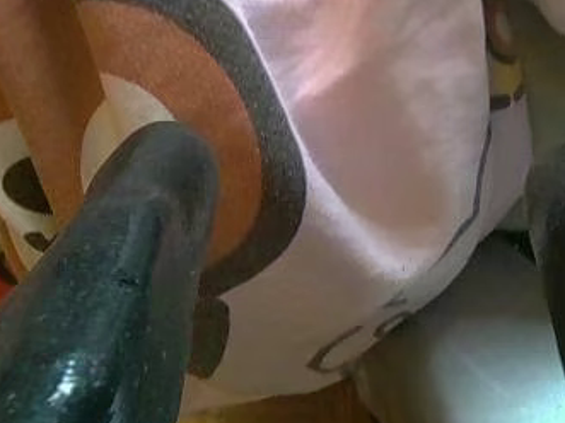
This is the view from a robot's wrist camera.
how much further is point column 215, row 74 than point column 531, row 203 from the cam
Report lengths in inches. Approximately 1.7in
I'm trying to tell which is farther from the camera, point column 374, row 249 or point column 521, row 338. Point column 521, row 338
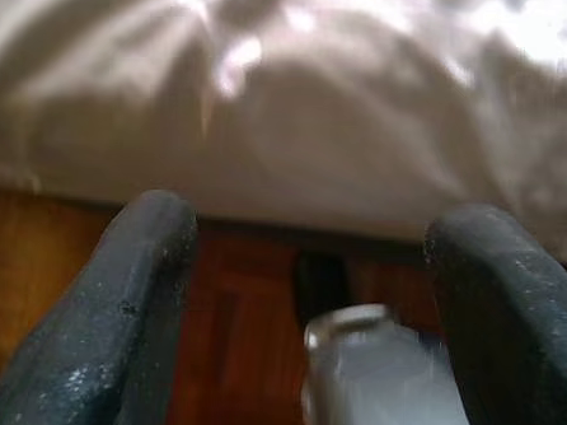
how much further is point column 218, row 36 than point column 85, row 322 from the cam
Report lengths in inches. Approximately 6.9in
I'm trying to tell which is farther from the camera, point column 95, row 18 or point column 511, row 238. Point column 95, row 18
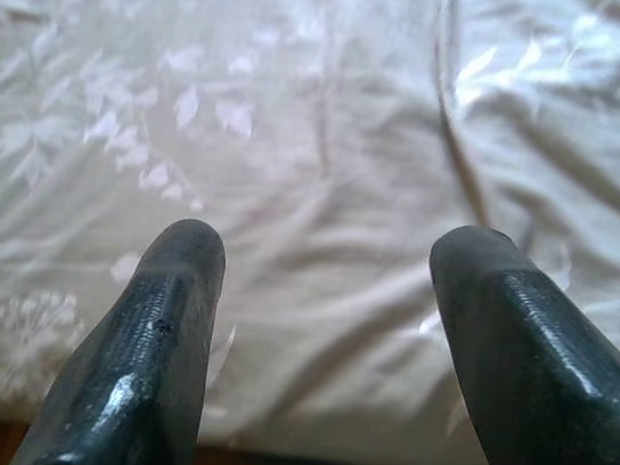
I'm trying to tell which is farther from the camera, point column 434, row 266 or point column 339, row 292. Point column 339, row 292
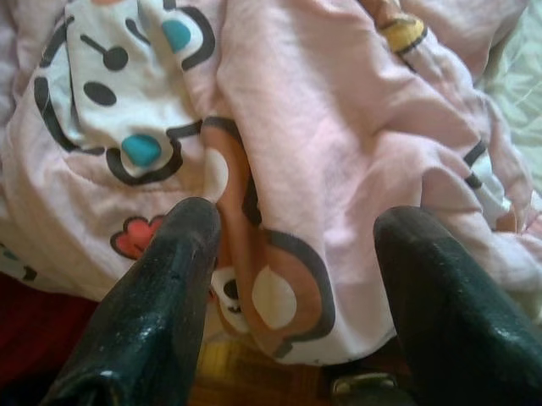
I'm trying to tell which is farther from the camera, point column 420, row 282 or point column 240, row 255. Point column 240, row 255
